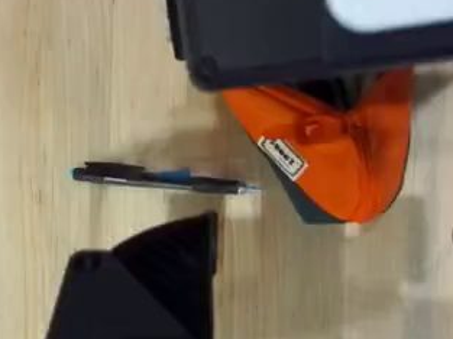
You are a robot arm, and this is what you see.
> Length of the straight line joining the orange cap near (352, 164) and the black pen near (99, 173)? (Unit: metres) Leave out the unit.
0.190
